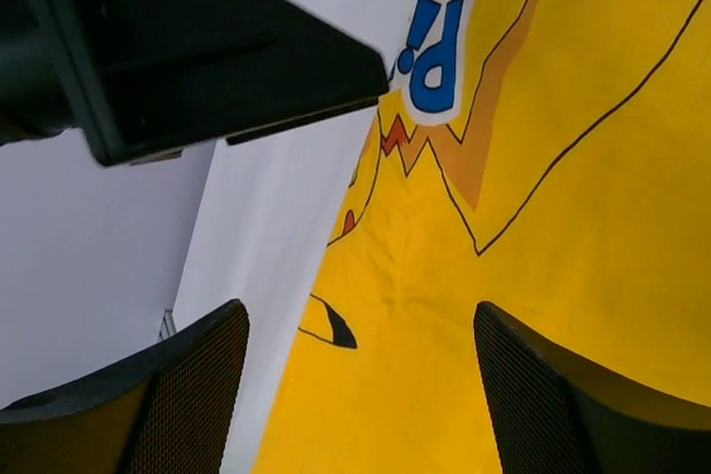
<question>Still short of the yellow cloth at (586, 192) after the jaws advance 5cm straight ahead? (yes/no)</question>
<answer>Yes.</answer>
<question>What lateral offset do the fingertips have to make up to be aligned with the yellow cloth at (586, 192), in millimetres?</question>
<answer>Right by 97mm.</answer>
